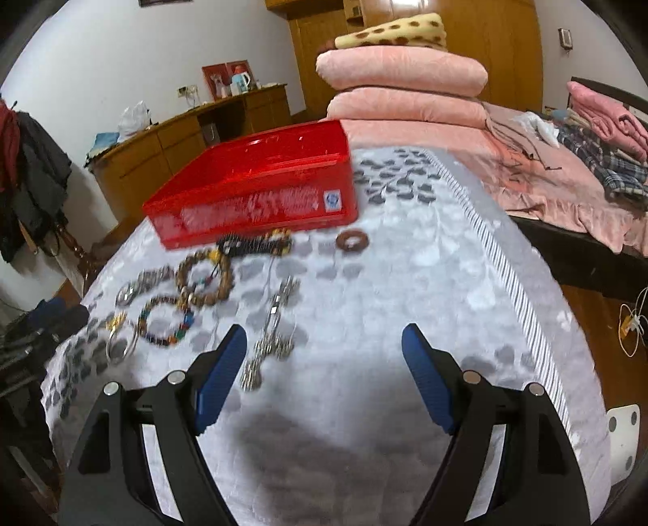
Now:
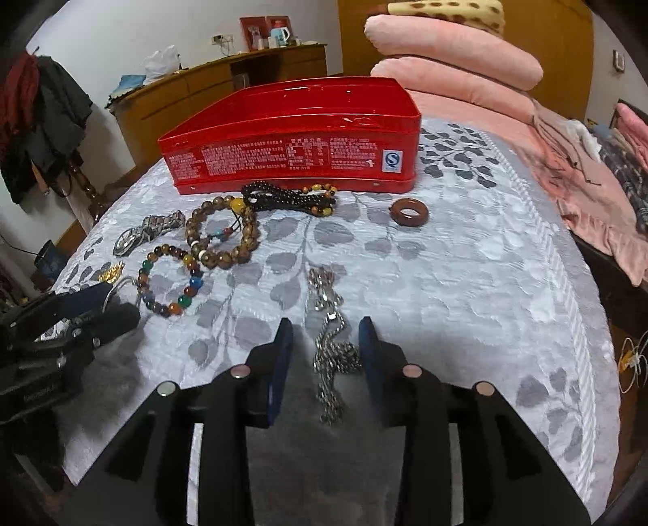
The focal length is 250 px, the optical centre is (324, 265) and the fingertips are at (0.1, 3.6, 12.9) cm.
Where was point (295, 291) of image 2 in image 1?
[263, 317]
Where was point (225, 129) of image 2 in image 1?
[197, 193]
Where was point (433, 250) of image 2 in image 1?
[373, 269]
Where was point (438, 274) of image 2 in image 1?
[378, 287]
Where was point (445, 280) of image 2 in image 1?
[384, 291]
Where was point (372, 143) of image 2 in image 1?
[314, 188]
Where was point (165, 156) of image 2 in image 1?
[149, 218]
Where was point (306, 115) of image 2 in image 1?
[257, 176]
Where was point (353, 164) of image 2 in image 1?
[302, 208]
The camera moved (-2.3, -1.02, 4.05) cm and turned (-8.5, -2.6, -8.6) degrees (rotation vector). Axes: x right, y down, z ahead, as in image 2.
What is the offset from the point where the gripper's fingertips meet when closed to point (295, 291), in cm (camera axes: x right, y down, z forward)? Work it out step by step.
In image 1: (263, 317)
Lens distortion: too large to triangulate
Estimated depth ≈ 14.4 cm
Right of the camera = (x − centre x) × depth / focal length = (295 − 324) × 14.4 / 250 = -1.7 cm
Down from the camera = (y − centre y) × depth / focal length = (291 − 265) × 14.4 / 250 = 1.5 cm
Offset = (right, down, depth) − fingertips = (-1.7, 1.5, 14.4) − (0.1, 3.6, 12.9) = (-1.8, -2.1, 1.5) cm
If I closed now, would that point be between the fingertips? no
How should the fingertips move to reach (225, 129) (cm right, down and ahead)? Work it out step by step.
In image 1: (197, 193)
Lens distortion: too large to triangulate
Estimated depth ≈ 17.1 cm
Right of the camera ≈ -8.2 cm
Down from the camera ≈ -11.2 cm
Offset = (right, down, depth) − fingertips = (-8.2, -11.2, 17.1) − (0.1, 3.6, 12.9) = (-8.3, -14.8, 4.2) cm
If I closed now, would that point be between the fingertips? no
